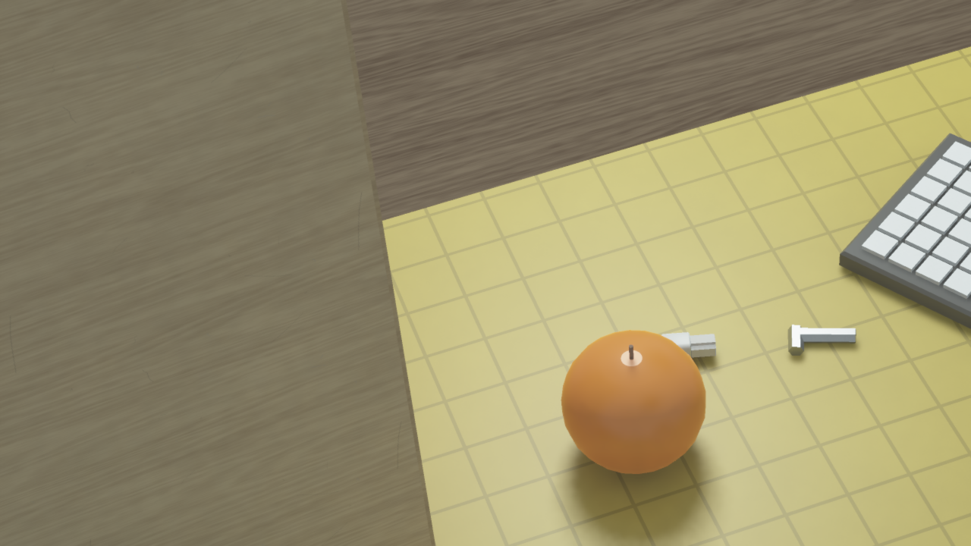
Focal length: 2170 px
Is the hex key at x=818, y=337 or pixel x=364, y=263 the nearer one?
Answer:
pixel x=364, y=263
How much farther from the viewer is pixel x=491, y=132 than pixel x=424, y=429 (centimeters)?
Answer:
144 cm
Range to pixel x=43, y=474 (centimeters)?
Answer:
102 cm
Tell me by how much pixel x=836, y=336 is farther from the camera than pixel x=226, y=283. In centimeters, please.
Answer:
31 cm
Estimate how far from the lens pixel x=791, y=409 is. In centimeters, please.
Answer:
127 cm
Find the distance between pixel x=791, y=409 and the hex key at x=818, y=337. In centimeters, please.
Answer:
5 cm
